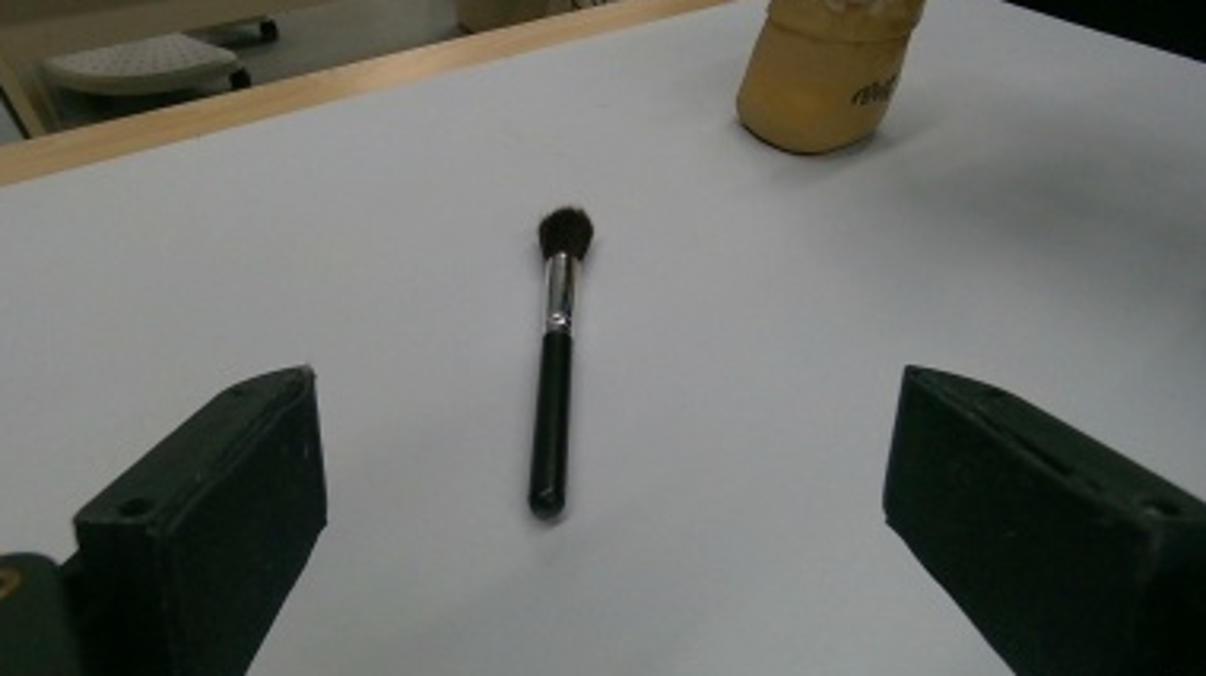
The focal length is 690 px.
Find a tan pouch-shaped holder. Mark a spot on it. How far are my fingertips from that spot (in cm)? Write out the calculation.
Where the fingertips would meet: at (597, 400), depth ~ 11.2 cm
Tan pouch-shaped holder: at (829, 52), depth ~ 33.3 cm
Forward = object depth - fingertip depth = 33.3 - 11.2 = 22.1 cm
Right of the fingertips ~ 13.5 cm
Down from the fingertips ~ -15.7 cm
Total distance = sqrt(forward**2 + right**2 + down**2) = sqrt(22.1**2 + 13.5**2 + (-15.7)**2) = 30.3 cm
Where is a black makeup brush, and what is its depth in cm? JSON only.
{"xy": [563, 230], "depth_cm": 29.4}
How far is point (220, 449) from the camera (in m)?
0.07
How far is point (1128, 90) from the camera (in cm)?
43.0
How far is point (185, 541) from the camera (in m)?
0.06
